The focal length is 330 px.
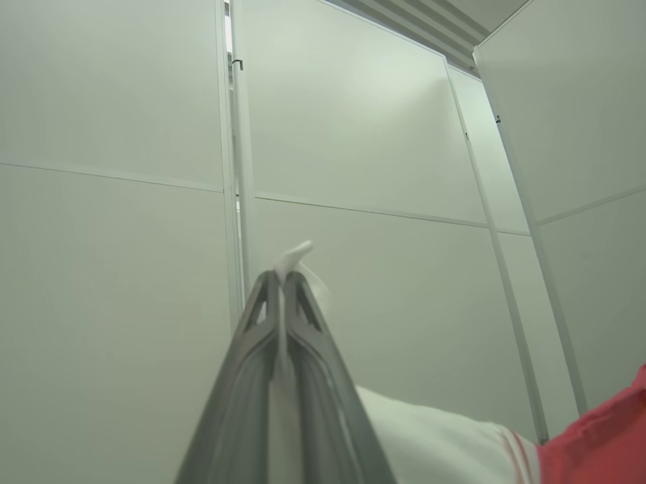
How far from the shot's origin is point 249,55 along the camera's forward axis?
864 millimetres

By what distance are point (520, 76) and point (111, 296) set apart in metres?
1.464

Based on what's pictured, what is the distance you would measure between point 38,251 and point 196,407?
390 mm

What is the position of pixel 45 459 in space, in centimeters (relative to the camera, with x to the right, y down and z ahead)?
(-41.2, 32.7, 44.2)

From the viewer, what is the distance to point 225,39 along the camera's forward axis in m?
0.840

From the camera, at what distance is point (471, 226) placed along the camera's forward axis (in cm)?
120.4

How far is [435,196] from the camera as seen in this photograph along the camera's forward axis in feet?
3.723

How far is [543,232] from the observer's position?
120.5cm

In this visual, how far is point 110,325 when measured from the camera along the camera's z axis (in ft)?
1.774

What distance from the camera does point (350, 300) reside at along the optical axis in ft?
2.775

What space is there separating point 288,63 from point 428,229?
65.4 cm

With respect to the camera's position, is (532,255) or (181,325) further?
(532,255)

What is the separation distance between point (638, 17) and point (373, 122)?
78.3 centimetres

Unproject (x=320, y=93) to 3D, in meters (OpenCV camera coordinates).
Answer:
(-0.007, -0.437, 0.973)

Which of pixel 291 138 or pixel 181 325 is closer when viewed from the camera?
pixel 181 325

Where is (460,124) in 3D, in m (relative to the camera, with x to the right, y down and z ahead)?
(0.533, -0.458, 1.344)

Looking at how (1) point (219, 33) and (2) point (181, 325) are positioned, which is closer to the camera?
(2) point (181, 325)

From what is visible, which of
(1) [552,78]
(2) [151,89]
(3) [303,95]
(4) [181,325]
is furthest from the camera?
(1) [552,78]

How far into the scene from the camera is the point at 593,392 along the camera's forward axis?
1062 mm

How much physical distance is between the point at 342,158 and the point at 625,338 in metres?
0.953

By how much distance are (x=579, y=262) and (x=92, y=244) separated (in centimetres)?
134.4

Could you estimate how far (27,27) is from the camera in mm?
578

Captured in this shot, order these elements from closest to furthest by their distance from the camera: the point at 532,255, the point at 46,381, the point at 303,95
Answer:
the point at 46,381
the point at 303,95
the point at 532,255
